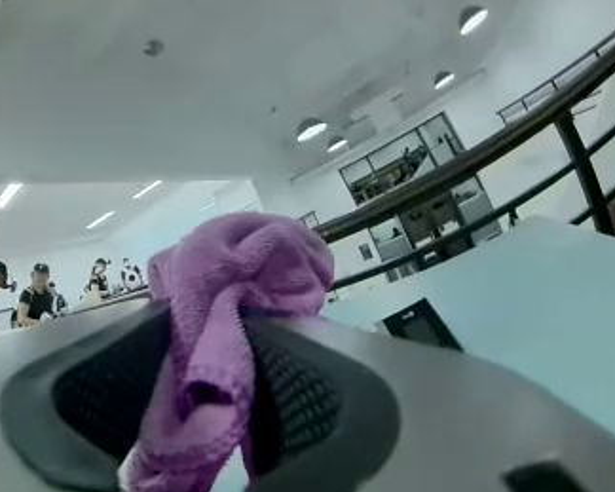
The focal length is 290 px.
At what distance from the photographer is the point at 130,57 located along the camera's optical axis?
2.25m

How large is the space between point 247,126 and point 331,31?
2.18 m

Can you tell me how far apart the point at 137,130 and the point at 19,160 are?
140.3 centimetres

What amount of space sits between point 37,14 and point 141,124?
163.9 centimetres

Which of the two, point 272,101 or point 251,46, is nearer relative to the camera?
point 251,46

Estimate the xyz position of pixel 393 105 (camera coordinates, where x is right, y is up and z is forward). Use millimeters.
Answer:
(2029, 2879, 5946)

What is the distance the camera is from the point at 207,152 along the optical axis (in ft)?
12.35

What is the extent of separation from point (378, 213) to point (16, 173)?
2.48m

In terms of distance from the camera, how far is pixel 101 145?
2.17 meters

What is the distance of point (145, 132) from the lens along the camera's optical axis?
2682 mm

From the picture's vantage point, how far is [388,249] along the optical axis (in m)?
7.54

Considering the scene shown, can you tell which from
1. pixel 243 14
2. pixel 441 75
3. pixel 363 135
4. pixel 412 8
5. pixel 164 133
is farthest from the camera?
pixel 363 135

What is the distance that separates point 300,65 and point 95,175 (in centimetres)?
344.1

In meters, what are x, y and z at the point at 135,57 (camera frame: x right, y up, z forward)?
(-1.817, 2.054, 2.293)

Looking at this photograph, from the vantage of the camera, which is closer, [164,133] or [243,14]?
[243,14]

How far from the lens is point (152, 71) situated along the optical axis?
8.582 feet

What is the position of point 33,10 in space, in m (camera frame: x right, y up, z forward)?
(-2.146, 1.855, 1.055)

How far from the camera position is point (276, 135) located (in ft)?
18.46

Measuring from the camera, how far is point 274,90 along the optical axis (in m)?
4.22

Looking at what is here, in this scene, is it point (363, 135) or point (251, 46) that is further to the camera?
point (363, 135)

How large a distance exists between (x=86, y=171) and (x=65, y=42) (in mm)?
1356

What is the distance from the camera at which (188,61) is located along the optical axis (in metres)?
2.78

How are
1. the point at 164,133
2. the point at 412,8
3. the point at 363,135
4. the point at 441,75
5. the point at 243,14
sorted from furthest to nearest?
the point at 363,135 → the point at 441,75 → the point at 412,8 → the point at 164,133 → the point at 243,14
